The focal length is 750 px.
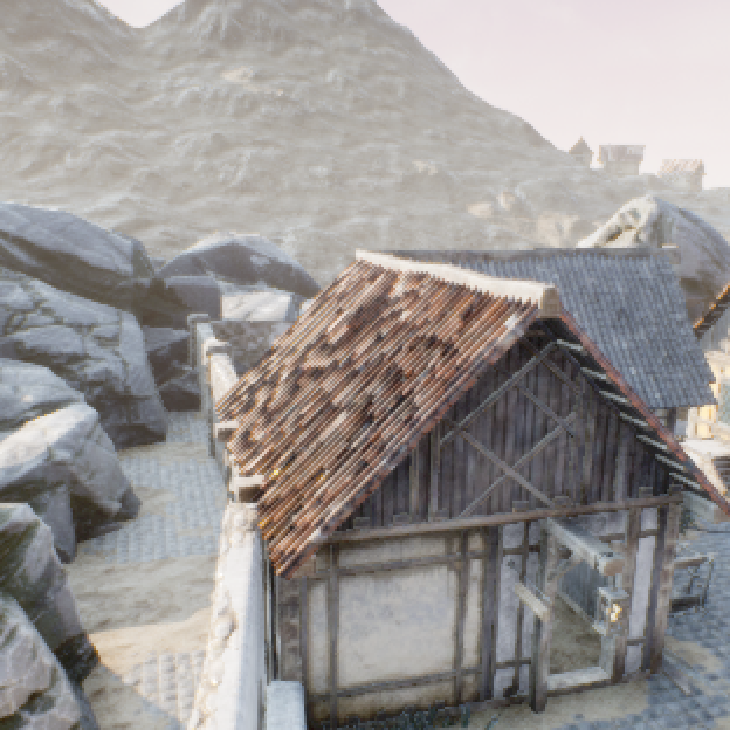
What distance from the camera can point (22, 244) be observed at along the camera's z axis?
25.7 metres

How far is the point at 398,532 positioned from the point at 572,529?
2213 millimetres

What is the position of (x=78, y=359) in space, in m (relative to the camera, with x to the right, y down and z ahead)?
(-8.31, -0.10, 22.05)

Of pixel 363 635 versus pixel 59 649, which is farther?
pixel 59 649

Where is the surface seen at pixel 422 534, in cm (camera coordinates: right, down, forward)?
(75, 223, 957)

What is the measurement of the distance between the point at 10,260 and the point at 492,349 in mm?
21199

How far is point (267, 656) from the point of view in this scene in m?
10.2

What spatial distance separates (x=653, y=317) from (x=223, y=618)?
1279cm

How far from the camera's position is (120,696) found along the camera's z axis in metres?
10.7

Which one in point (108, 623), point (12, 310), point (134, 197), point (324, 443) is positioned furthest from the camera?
point (134, 197)

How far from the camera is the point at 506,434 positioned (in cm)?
933

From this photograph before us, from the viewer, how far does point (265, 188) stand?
74.9m

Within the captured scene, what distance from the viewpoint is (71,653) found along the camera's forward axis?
11.1 meters

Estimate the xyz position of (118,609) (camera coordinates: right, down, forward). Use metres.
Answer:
(-4.36, 4.36, 13.09)

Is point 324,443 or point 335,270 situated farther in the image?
point 335,270

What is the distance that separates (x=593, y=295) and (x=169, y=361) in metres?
15.8

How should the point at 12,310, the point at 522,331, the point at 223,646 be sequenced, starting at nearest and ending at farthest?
the point at 223,646
the point at 522,331
the point at 12,310

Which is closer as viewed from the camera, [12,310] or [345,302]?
[345,302]

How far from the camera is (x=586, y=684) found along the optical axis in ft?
35.3

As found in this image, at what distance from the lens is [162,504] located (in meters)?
17.9

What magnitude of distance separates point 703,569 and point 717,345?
8.72 metres

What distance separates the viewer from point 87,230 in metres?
28.4

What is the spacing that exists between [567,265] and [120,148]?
68.9 m
